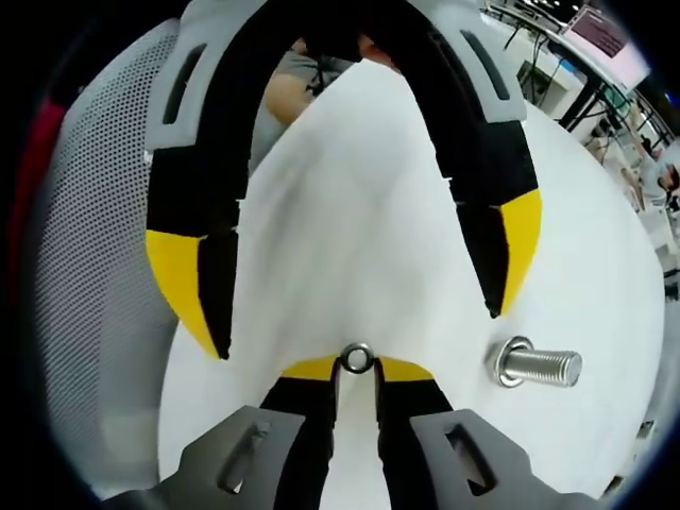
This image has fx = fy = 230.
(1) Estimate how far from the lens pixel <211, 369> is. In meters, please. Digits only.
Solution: 0.119
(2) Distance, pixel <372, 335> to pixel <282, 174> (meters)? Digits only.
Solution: 0.130
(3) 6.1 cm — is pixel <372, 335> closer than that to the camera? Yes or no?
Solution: no
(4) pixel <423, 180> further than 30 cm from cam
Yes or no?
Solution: no
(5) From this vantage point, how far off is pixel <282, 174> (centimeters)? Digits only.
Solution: 15.9
